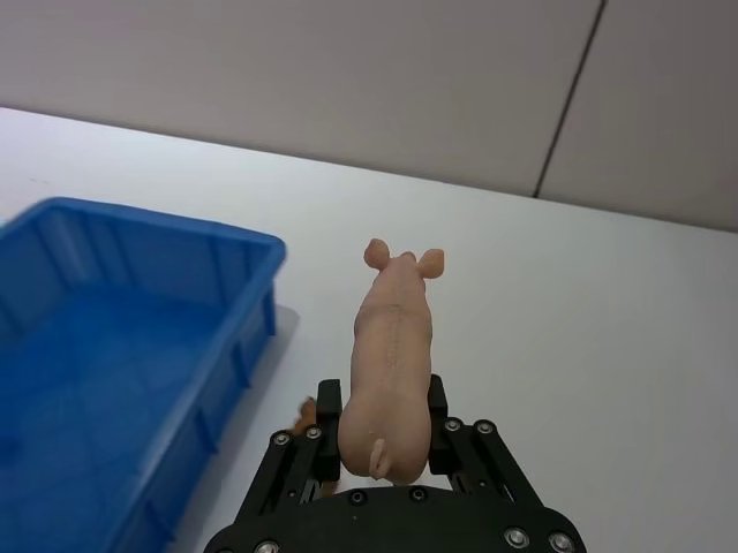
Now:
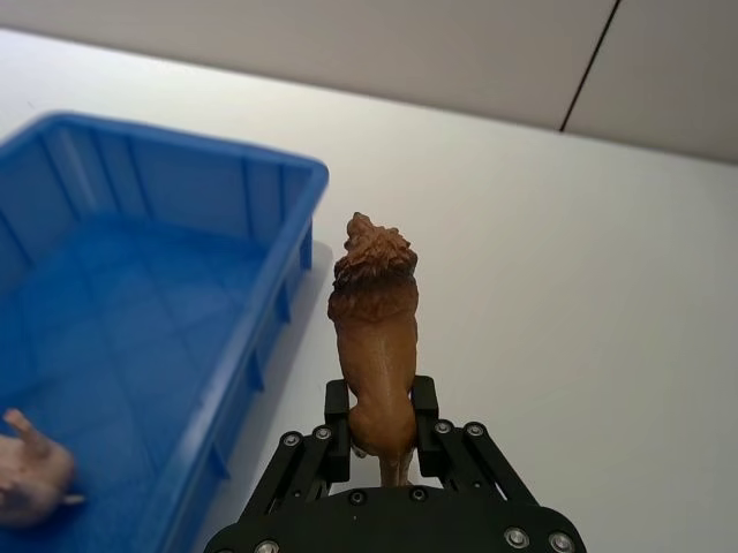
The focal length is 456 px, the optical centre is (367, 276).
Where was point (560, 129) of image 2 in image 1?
[534, 195]
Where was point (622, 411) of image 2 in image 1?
[570, 478]
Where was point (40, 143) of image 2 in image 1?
[34, 226]
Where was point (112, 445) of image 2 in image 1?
[69, 507]
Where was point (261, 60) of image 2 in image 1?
[253, 137]
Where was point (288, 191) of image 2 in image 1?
[252, 265]
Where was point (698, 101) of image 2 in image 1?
[660, 167]
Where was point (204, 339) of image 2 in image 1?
[169, 403]
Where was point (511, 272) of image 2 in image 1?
[471, 336]
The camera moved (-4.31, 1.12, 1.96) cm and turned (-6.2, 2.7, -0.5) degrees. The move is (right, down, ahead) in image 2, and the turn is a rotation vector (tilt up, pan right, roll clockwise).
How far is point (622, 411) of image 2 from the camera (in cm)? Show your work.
Match in image 1: (570, 478)
Lens distortion: small
Corrected for the turn = (570, 478) rotated by (6.2, -2.7, 0.5) degrees = (536, 420)
Disparity in x = 536 - 622 = -86 px
Pixels from centre = 536 - 367 = 169 px
Depth = (focal length * move right - pixels from centre * move ahead) / disparity = (456 * (-4.31) - 169 * 1.96) / (-86) = (-1965.36 - 331.24) / (-86) = -2296.6 / (-86) = 26.7 cm
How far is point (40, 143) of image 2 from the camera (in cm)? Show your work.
Match in image 1: (34, 226)
Lens distortion: small
Corrected for the turn = (34, 226) rotated by (6.2, -2.7, 0.5) degrees = (-6, 169)
Disparity in x = -6 - 40 = -46 px
Pixels from centre = -6 - 367 = -373 px
Depth = (focal length * move right - pixels from centre * move ahead) / disparity = (456 * (-4.31) - (-373) * 1.96) / (-46) = (-1965.36 - (-731.08)) / (-46) = -1234.28 / (-46) = 26.8 cm
